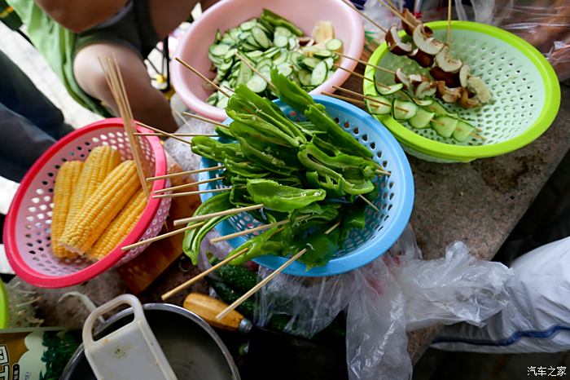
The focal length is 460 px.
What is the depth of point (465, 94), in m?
0.720
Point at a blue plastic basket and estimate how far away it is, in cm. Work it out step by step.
Pixel: (384, 200)
Endpoints: (234, 247), (409, 164)
Size in the image = √((409 - 234)² + (247 - 164)²) = 194 px
True size ≈ 25.7 cm
Depth = focal length × true size / size in the image = 460 × 25.7 / 194 = 60.9 cm
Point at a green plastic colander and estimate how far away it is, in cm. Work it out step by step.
Pixel: (505, 83)
Endpoints: (365, 93), (559, 88)
Size in the image = √((559 - 365)² + (93 - 88)²) = 194 px
True size ≈ 29.5 cm
Depth = focal length × true size / size in the image = 460 × 29.5 / 194 = 69.9 cm
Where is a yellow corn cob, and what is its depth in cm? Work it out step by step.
Pixel: (63, 203)
Endpoints: (55, 256), (69, 161)
Size in the image = √((69 - 55)² + (256 - 161)²) = 96 px
True size ≈ 15.8 cm
Depth = focal length × true size / size in the image = 460 × 15.8 / 96 = 75.7 cm
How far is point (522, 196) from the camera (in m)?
0.712
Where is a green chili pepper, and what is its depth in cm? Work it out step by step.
Pixel: (282, 195)
Endpoints: (247, 191), (322, 200)
Size in the image = √((322 - 247)² + (200 - 191)²) = 76 px
True size ≈ 8.5 cm
Depth = focal length × true size / size in the image = 460 × 8.5 / 76 = 51.4 cm
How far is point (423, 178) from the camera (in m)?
0.744
